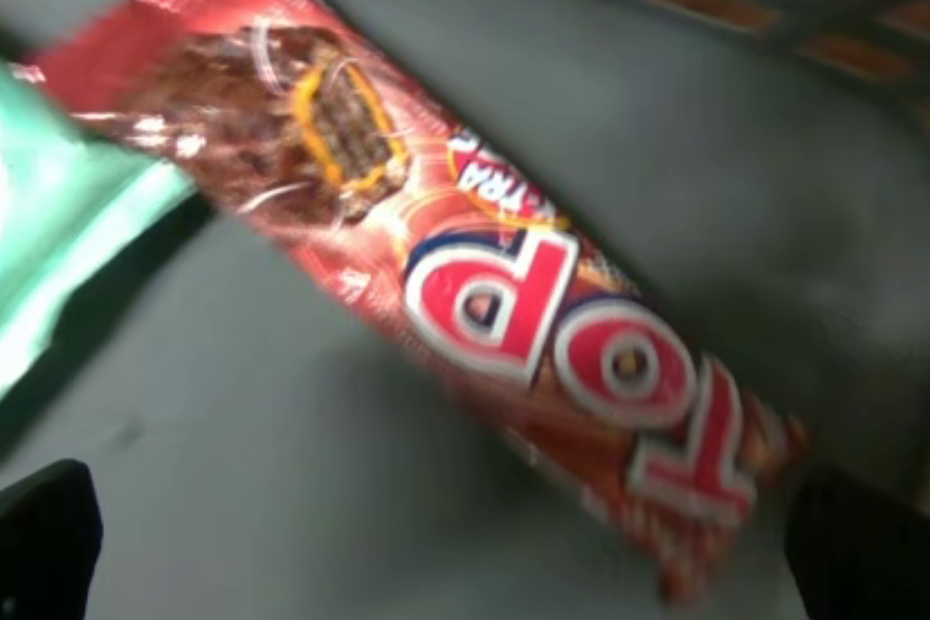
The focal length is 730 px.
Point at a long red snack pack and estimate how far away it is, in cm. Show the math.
Position in the image: (221, 75)
Opposite edges: (372, 322), (512, 167)
Span in pixels = √((512 - 372)² + (322 - 167)²) = 209 px
Physical span ≈ 4.3 cm
Depth = focal length · physical span / span in pixels = 730 · 4.3 / 209 = 15.0 cm
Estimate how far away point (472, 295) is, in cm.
14.9
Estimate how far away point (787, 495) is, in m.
0.176
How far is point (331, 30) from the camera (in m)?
0.143
